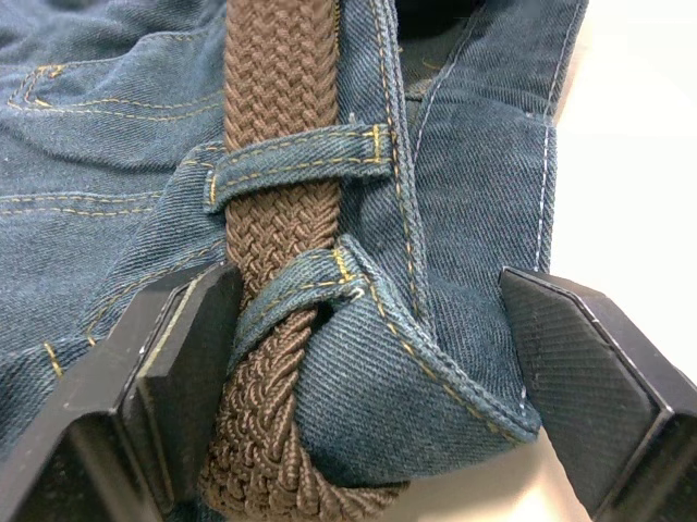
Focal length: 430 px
Input: Find the belt. Give the pixel, then the depth in metres. It may not be in the frame, in which case answer 'unknown'.
Output: (282, 99), 0.11 m
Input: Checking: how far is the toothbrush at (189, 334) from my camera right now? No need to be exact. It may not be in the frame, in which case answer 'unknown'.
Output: unknown
